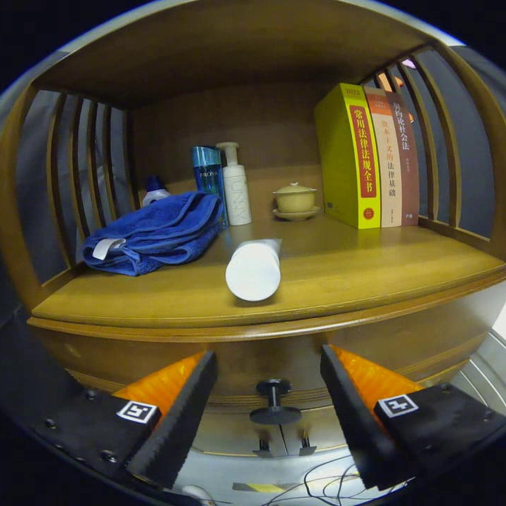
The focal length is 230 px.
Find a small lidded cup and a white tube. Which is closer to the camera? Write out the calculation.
Small lidded cup: at (295, 200), depth ≈ 38.6 cm
White tube: at (254, 268), depth ≈ 15.3 cm
Comparison: 15.3 < 38.6
Closer: white tube
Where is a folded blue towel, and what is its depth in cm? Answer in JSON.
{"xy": [155, 236], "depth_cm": 23.4}
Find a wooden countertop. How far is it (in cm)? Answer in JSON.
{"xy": [372, 274], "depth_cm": 18.0}
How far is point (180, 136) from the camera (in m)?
0.397
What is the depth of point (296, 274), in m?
0.198
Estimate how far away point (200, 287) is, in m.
0.191
